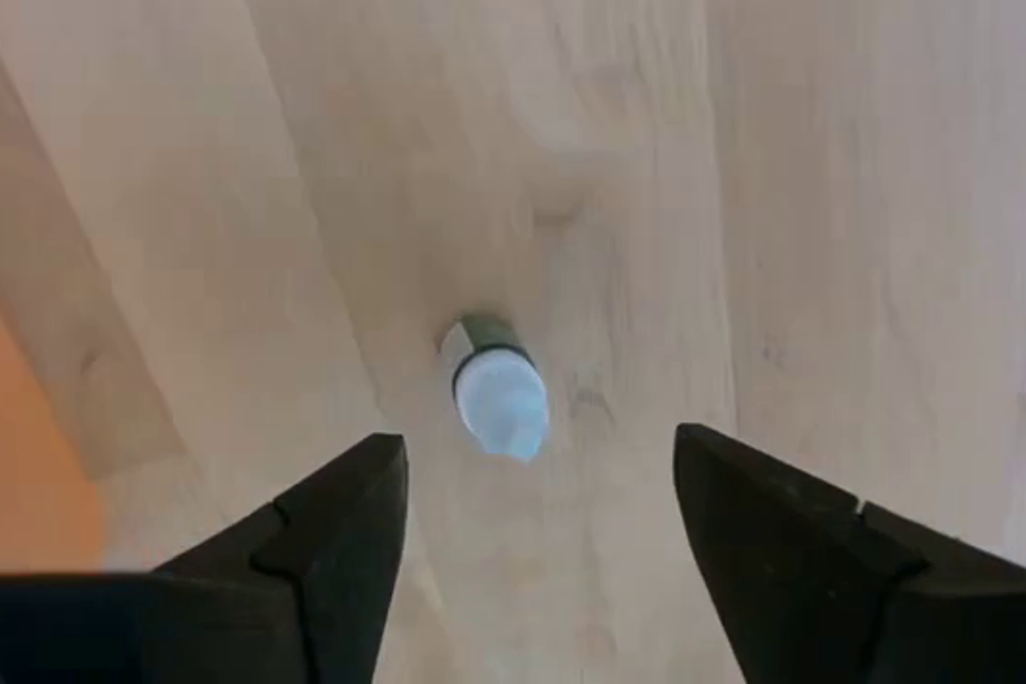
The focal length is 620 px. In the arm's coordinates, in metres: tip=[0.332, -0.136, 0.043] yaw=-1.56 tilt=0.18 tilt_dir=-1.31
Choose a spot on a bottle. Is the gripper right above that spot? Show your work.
Bottle: at (500, 389)
Where the gripper would land: (528, 416)
Offset right in the image ≈ -0.005 m
Offset up in the image ≈ 0.005 m
Image right, in the arm's axes = (cos(yaw), sin(yaw)) = (cos(-1.56), sin(-1.56)) = (0.011, -1.000)
Image up, in the arm's axes = (-sin(yaw), cos(yaw)) = (1.000, 0.011)
Move = offset right × image right + offset up × image up = -0.005 × (0.011, -1.000) + 0.005 × (1.000, 0.011) = (0.005, 0.005) m
New position = tip + move = (0.332, -0.136) + (0.005, 0.005) = (0.337, -0.131) m
Distance to move = √(0.005² + 0.005²) = 0.007 m
Lined up (within 0.02 m)? 0.007 < 0.02, so yes
